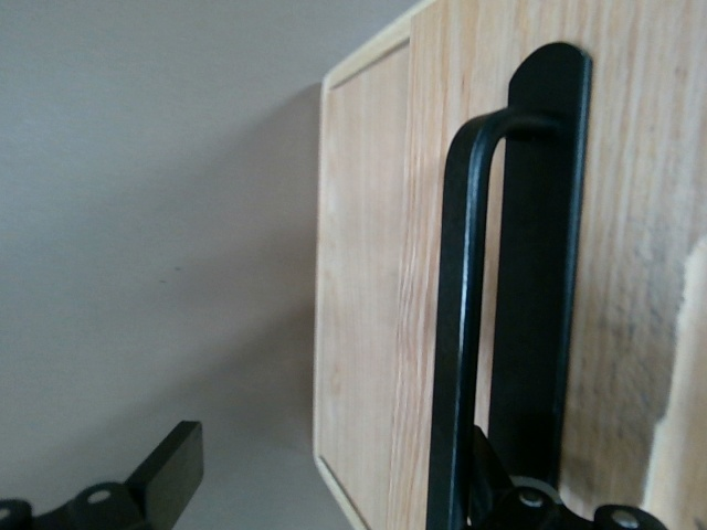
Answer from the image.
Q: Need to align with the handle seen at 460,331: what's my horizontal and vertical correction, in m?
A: right 0.041m, up 0.042m
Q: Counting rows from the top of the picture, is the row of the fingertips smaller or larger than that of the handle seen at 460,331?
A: larger
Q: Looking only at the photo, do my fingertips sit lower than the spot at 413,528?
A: no
